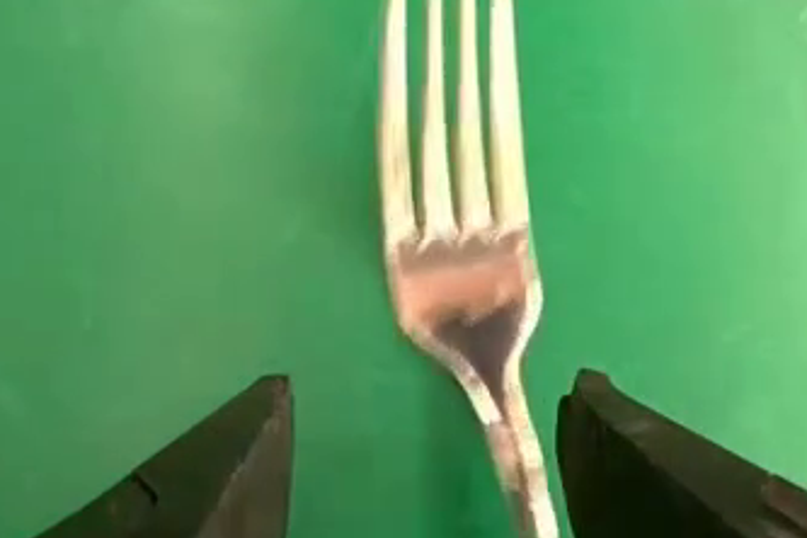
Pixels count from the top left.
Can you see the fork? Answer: yes
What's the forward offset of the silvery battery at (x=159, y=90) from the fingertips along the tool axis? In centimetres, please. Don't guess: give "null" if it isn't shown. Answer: null
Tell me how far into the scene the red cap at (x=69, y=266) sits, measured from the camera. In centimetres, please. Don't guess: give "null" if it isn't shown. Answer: null
